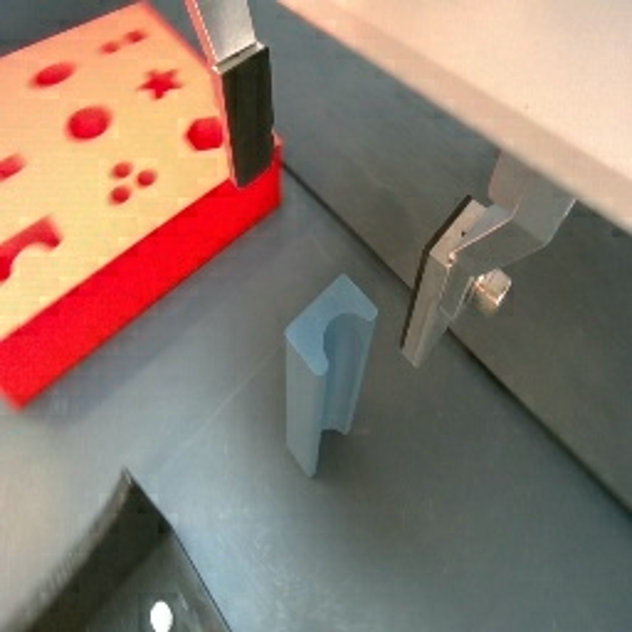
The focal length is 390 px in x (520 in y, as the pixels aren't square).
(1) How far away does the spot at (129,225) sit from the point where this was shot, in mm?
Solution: It's roughly 259mm from the lens.
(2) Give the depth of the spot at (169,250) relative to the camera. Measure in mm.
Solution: Estimated at 278mm.
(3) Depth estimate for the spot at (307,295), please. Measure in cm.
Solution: Its depth is about 30.2cm.
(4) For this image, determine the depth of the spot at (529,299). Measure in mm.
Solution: I'd say 255mm.
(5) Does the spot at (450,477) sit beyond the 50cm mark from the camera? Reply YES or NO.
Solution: NO.
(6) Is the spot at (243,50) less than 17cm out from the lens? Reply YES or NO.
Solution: YES.
